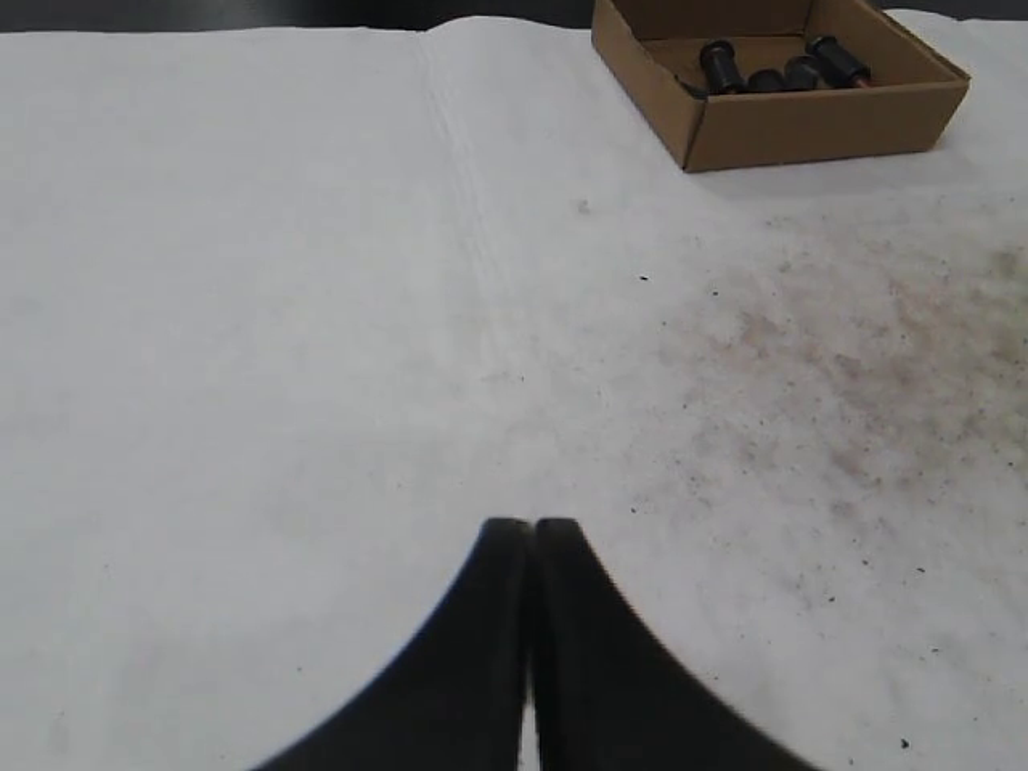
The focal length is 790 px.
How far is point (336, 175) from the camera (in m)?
0.37
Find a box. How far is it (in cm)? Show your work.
Location: (803, 135)
Opposite edges: (622, 86), (967, 86)
Apparent size = 967 - 622 = 345 px
Real size ≈ 17.6 cm
Depth = focal length · real size / apparent size = 790 · 17.6 / 345 = 40.3 cm
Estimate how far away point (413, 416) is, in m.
0.27
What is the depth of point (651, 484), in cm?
26.4
